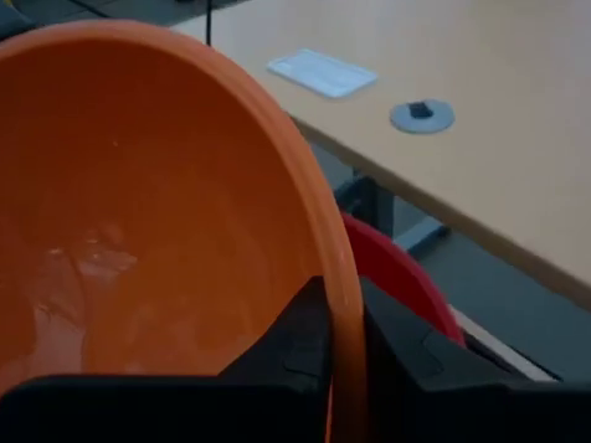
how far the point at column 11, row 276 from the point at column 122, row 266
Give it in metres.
Roughly 0.046 m.
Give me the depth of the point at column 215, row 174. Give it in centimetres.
Its depth is about 14.8 cm.
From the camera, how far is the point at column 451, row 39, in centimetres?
I'd say 62.7 cm.
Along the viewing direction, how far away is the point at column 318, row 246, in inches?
Depth: 3.6 in.
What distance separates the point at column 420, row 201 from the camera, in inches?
It's about 15.6 in away.
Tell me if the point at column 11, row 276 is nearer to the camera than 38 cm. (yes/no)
yes
